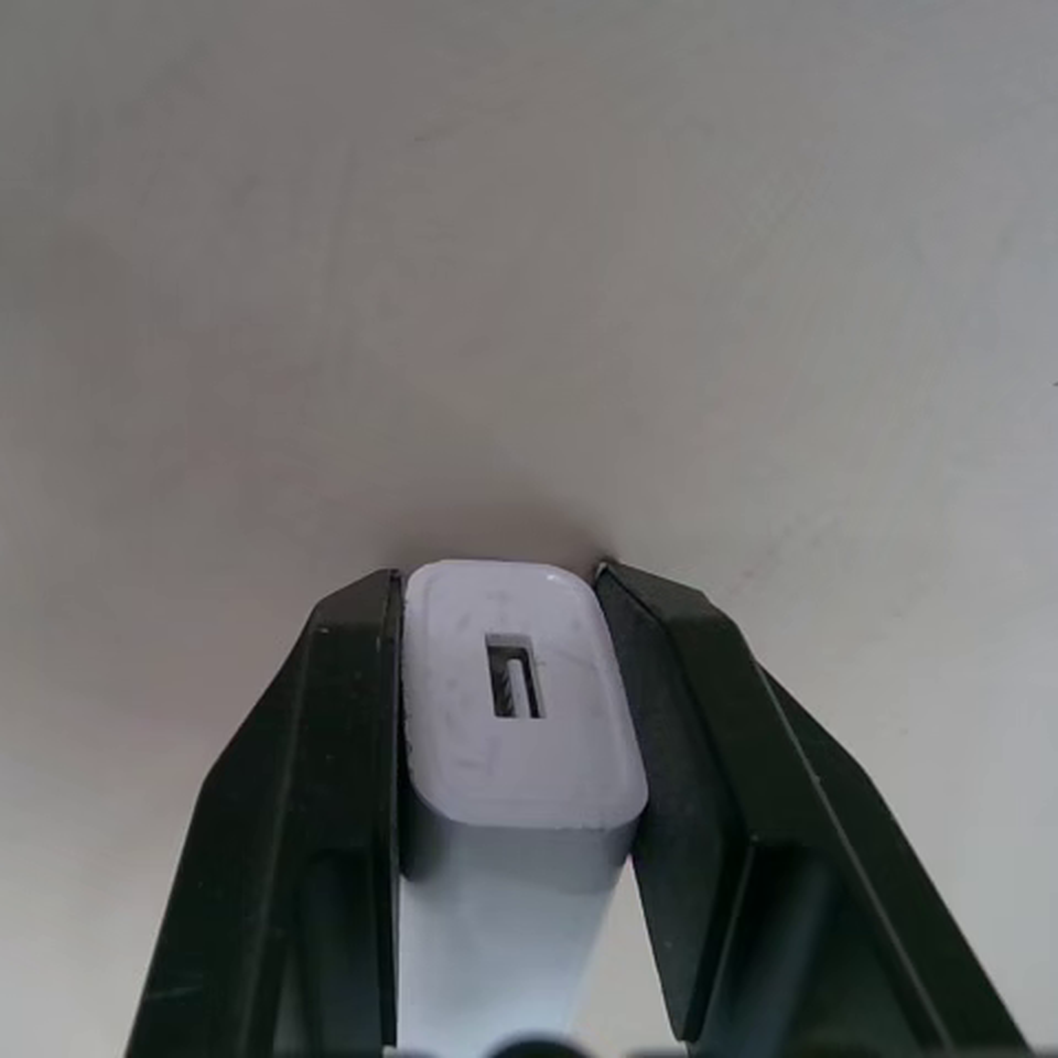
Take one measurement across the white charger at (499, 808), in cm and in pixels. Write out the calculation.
True size ≈ 2.0 cm
Edges: (412, 808), (643, 810)
Size in pixels = √((643 - 412)² + (810 - 808)²) = 231 px
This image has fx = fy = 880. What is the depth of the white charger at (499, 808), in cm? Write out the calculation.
Depth = focal length × true size / size in pixels = 880 × 2.0 / 231 = 7.6 cm
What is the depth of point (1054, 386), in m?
0.088
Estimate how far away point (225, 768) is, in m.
0.067
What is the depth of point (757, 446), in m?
0.094
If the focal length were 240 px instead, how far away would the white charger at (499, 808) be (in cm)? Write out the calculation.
Depth = focal length × true size / size in pixels = 240 × 2.0 / 231 = 2.1 cm
